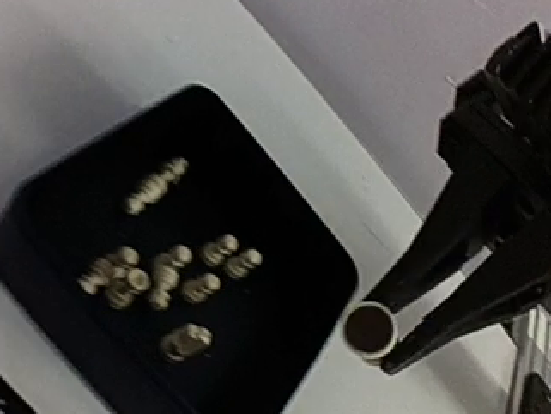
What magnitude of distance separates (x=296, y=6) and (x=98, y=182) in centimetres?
33.6

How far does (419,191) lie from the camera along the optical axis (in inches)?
25.27

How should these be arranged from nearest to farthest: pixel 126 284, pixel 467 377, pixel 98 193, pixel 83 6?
pixel 126 284 < pixel 98 193 < pixel 83 6 < pixel 467 377

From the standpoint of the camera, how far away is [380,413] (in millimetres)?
447

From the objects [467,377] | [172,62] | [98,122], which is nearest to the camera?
[98,122]

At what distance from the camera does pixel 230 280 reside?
0.407 meters

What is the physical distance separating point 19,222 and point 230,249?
15.8 centimetres

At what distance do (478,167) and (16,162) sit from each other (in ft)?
0.886

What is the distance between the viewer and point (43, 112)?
36.8cm

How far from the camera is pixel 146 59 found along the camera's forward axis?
46.1cm

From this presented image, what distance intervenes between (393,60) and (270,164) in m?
0.259

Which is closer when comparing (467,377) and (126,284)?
(126,284)

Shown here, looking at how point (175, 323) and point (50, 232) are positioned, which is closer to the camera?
point (50, 232)

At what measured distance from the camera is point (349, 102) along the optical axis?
63.0cm

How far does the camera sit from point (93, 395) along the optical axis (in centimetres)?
30.2

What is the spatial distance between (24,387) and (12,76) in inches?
8.22

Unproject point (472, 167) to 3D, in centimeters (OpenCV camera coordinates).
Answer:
(7.1, -1.4, 20.3)

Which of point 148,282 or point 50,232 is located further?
point 148,282

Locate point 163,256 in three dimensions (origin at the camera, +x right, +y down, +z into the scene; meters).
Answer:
(-0.072, 0.032, 0.370)

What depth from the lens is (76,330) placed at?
0.282 metres

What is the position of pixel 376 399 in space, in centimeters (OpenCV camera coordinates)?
(8.3, 15.5, 45.2)

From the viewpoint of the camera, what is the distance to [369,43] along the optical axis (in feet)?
1.943

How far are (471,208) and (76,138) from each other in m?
0.274
